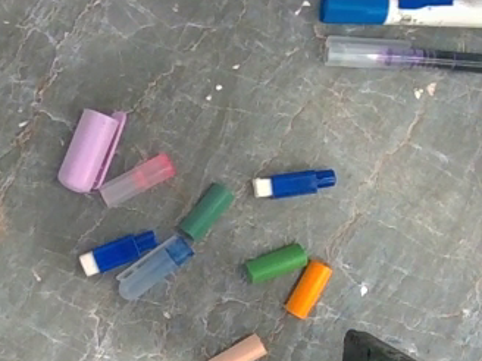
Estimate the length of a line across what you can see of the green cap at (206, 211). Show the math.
Actual size ≈ 3.1 cm
Edges: (186, 236), (225, 188)
Apparent size = √((225 - 186)² + (236 - 188)²) = 62 px
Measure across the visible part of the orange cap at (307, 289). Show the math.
Actual size ≈ 3.0 cm
Edges: (295, 314), (322, 263)
Apparent size = √((322 - 295)² + (314 - 263)²) = 58 px
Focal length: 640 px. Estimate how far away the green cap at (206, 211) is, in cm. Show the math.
Distance from the camera = focal length × actual size / apparent size = 640 × 3.1 / 62 = 32.0 cm
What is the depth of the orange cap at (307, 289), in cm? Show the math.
Distance from the camera = focal length × actual size / apparent size = 640 × 3.0 / 58 = 33.1 cm
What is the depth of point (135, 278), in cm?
33.2
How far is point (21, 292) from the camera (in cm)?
33.8
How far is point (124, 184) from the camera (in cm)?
32.2
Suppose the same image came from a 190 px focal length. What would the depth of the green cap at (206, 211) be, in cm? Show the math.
Distance from the camera = focal length × actual size / apparent size = 190 × 3.1 / 62 = 9.5 cm
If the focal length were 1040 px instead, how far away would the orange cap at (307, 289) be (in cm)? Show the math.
Distance from the camera = focal length × actual size / apparent size = 1040 × 3.0 / 58 = 53.8 cm
